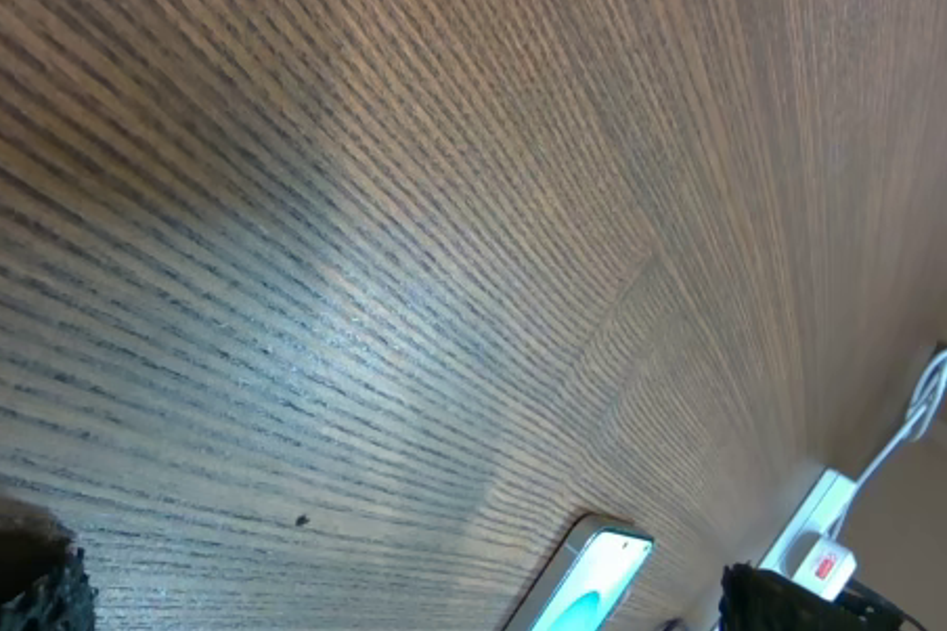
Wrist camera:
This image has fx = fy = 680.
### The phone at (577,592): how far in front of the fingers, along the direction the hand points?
10.5 centimeters

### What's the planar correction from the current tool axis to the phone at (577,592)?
right 5.6 centimeters / down 10.6 centimeters

